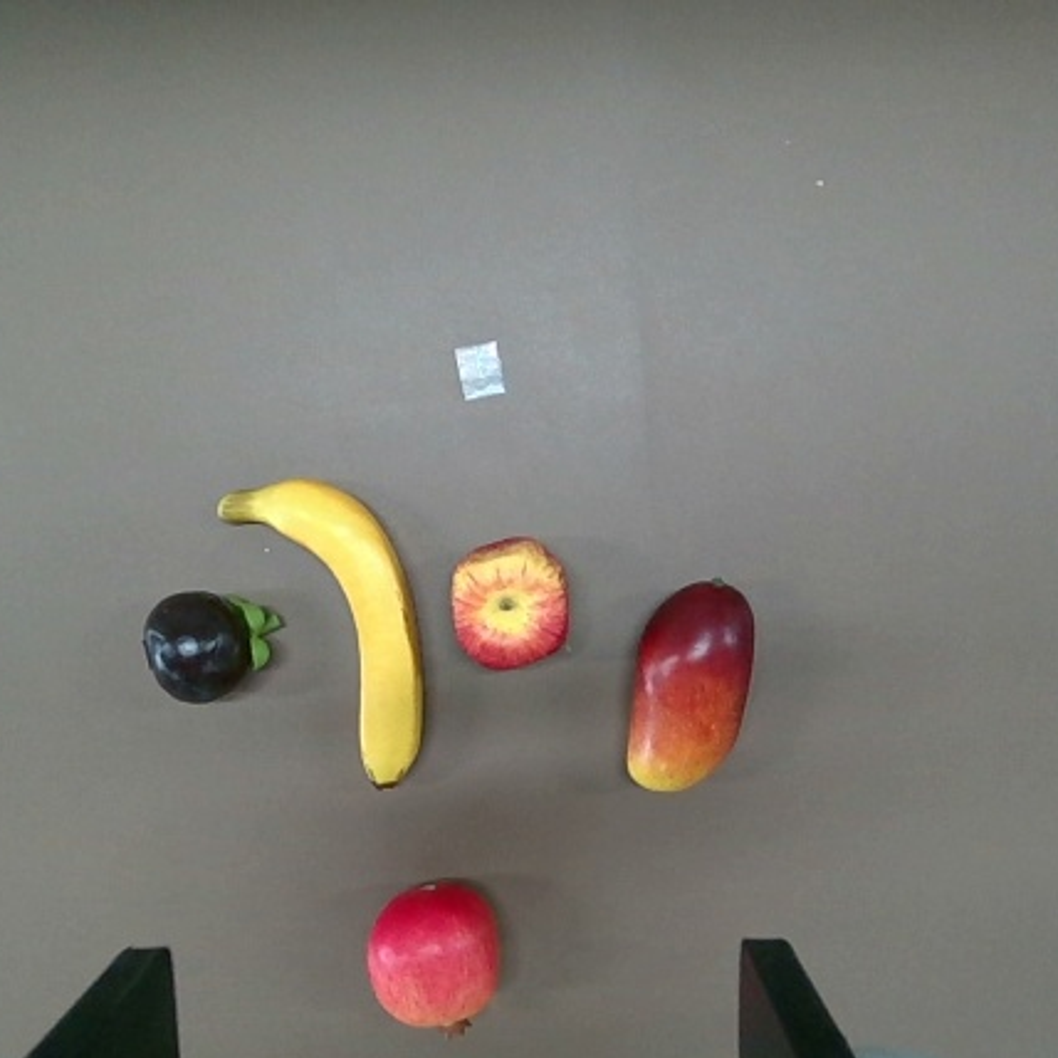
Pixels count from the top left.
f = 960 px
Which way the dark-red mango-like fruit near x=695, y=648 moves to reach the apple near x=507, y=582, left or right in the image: left.
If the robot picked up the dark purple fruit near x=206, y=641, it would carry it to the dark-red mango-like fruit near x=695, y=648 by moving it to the right in the frame.
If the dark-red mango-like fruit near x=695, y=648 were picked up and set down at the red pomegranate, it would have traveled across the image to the left.
